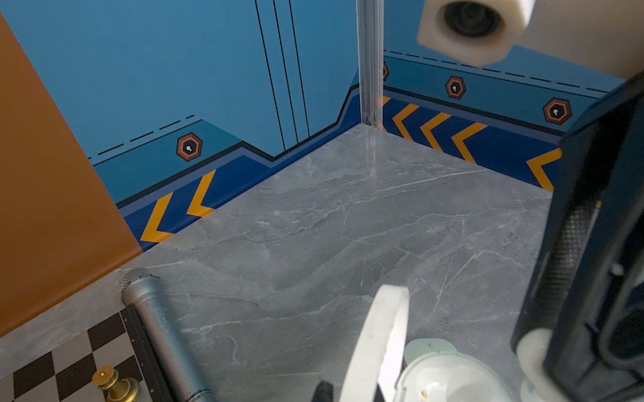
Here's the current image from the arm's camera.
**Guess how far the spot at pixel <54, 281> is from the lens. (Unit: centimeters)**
around 52 cm

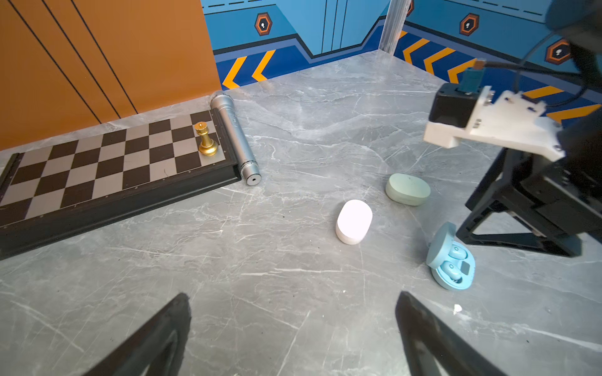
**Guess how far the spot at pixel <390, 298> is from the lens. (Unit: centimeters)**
around 25 cm

